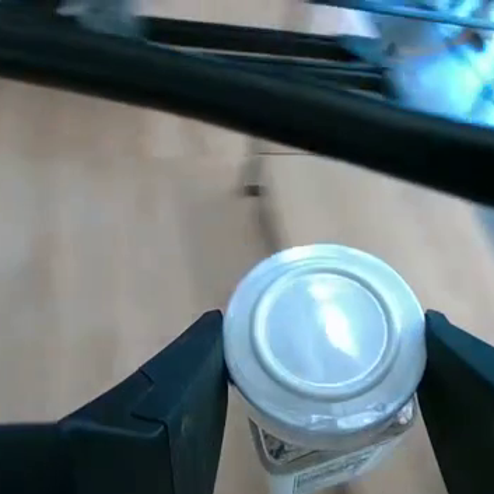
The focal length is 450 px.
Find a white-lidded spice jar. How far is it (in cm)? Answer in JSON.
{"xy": [322, 336], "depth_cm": 9.3}
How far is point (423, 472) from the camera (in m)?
0.273
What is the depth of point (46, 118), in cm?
39.5
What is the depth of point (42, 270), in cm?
32.1
